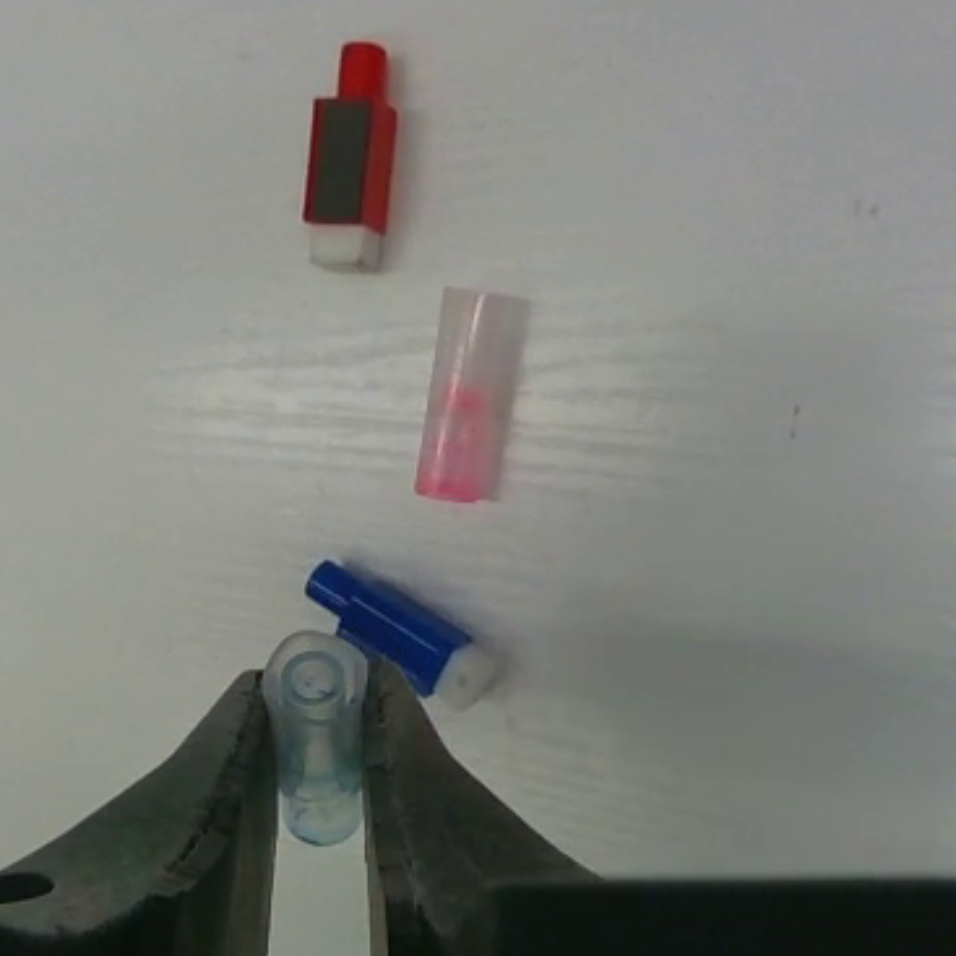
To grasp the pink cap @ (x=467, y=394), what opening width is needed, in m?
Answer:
Something like 0.016 m.
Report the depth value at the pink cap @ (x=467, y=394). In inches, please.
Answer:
7.5 in or so.
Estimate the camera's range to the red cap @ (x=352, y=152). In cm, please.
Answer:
Close to 18.9 cm.
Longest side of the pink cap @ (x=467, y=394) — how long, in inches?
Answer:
It measures roughly 1.5 in.
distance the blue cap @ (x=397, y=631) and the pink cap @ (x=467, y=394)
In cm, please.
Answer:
Looks like 4.6 cm.
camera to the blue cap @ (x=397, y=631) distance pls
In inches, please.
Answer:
It's about 7.6 in away.
